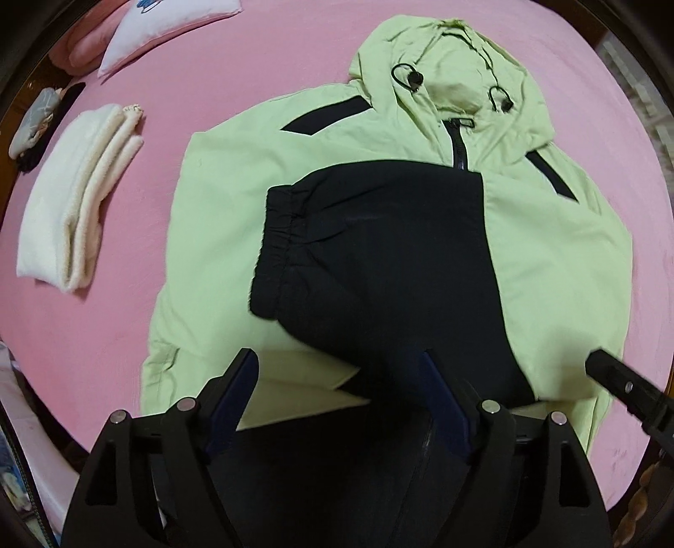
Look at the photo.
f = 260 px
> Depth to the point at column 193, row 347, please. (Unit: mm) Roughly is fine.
187 millimeters
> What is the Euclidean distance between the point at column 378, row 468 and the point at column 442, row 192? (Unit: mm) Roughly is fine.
234 millimeters
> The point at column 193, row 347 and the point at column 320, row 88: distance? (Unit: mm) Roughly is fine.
270 millimeters
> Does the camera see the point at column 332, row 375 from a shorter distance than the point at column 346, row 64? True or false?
true
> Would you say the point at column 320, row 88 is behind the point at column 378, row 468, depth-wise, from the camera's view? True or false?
true
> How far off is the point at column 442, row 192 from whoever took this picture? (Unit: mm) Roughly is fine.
192 millimeters
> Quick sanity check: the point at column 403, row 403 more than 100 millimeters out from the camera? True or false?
true
